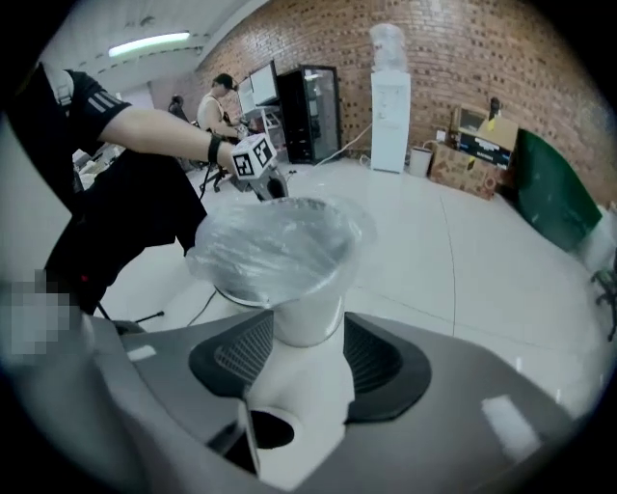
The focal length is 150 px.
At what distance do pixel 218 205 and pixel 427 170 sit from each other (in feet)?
6.292

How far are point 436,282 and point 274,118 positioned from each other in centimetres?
228.7

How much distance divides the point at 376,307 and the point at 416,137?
169.7 cm

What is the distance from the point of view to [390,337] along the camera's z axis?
0.210 feet

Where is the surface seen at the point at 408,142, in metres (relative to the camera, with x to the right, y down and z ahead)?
(1.041, -1.045, 1.176)

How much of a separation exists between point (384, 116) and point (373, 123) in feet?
0.348

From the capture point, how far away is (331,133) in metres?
1.429

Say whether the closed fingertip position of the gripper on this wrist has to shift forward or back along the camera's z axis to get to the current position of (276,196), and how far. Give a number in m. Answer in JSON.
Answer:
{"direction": "forward", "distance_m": 0.308}

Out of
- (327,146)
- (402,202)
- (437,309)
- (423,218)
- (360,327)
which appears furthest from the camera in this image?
(327,146)

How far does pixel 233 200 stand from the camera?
1.159 metres

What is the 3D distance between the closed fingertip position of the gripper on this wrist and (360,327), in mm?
46

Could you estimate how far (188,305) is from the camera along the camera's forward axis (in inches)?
18.43

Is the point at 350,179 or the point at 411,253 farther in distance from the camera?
the point at 350,179

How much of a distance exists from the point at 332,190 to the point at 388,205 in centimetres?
40.7

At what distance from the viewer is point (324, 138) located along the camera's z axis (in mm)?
1450

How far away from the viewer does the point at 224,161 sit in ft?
0.990

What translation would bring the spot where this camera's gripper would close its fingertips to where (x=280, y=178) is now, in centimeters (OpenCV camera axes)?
(-7.4, -22.7, 27.4)

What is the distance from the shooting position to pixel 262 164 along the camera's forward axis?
0.293 metres

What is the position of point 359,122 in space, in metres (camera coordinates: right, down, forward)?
(0.562, -1.347, 1.317)

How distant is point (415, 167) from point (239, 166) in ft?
4.670

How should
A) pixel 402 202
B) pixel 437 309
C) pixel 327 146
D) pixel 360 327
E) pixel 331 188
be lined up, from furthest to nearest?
pixel 327 146
pixel 331 188
pixel 402 202
pixel 437 309
pixel 360 327

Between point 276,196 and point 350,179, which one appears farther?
point 350,179

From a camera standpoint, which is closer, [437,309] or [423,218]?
[437,309]

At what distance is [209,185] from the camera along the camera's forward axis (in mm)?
1673

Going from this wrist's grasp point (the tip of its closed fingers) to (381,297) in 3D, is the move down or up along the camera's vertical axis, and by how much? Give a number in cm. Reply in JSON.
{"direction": "down", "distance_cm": 12.8}

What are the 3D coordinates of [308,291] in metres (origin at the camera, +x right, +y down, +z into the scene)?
(0.000, 0.057, 0.161)

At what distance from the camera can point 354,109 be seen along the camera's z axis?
1.242m
